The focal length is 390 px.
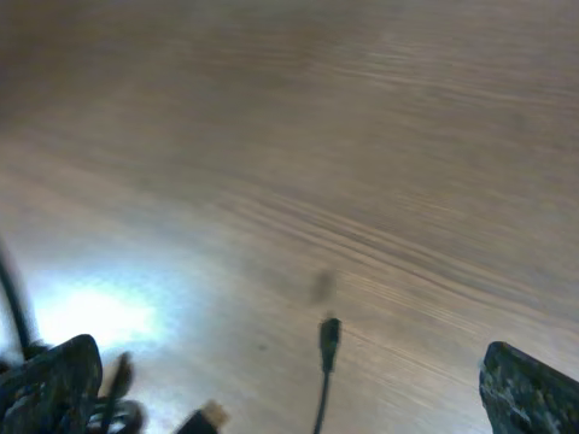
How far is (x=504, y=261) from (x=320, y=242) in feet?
0.549

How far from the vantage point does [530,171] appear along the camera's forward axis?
32.9 cm

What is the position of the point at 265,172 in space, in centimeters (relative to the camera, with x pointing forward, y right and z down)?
(43.0, -2.6, -4.8)

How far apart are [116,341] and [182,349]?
0.103m

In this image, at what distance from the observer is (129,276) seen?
494 millimetres

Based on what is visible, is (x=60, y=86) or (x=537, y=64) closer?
(x=537, y=64)

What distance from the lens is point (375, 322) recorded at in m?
0.368

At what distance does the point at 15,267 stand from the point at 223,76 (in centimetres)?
42.7

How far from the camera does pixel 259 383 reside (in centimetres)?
41.0

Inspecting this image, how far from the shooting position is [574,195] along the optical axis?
0.315m

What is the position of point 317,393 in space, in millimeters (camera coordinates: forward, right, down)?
(385, 28, 174)

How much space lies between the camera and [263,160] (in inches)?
17.05

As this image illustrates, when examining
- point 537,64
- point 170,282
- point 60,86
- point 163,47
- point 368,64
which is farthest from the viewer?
point 60,86

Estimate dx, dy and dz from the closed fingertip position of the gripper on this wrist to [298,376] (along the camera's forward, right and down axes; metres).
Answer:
(0.299, 0.008, 0.126)

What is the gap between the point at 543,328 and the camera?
1.032 ft

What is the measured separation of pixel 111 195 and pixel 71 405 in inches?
18.89

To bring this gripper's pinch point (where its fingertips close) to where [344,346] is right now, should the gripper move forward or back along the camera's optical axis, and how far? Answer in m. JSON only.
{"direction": "forward", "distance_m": 0.284}

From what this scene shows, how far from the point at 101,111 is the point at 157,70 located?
104mm

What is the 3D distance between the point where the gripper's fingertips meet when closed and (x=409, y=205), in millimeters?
297

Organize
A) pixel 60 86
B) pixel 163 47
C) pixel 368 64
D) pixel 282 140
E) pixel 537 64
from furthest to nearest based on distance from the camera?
pixel 60 86 > pixel 163 47 > pixel 282 140 > pixel 368 64 > pixel 537 64

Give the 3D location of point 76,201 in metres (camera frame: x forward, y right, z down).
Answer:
(0.545, -0.296, -0.021)

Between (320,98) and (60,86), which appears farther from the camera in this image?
(60,86)

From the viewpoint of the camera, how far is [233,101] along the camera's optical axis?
17.95 inches

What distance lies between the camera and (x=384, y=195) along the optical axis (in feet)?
1.236

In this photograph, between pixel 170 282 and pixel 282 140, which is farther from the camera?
pixel 170 282

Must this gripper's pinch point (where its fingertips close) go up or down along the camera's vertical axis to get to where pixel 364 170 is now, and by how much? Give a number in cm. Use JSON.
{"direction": "up", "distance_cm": 8.1}

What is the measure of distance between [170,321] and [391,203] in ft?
0.945
